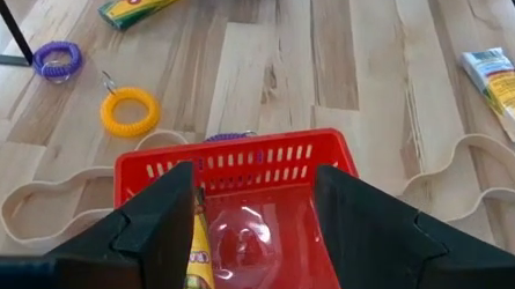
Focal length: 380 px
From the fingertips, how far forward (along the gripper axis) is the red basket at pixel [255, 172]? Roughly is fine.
About 15 centimetres along the axis.
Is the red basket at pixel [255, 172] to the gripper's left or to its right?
For the red basket at pixel [255, 172], it's right.
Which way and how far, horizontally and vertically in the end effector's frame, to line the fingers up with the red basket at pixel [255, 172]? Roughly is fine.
It's 2 centimetres to the right and 8 centimetres down.
